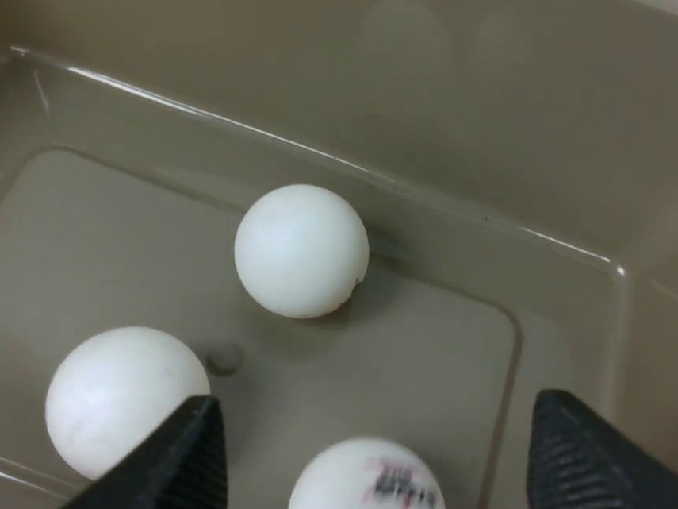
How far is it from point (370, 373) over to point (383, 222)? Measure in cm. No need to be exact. 5 centimetres
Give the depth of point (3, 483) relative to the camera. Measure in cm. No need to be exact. 19 centimetres
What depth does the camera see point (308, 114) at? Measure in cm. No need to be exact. 25 centimetres
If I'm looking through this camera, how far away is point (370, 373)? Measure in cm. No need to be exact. 22 centimetres
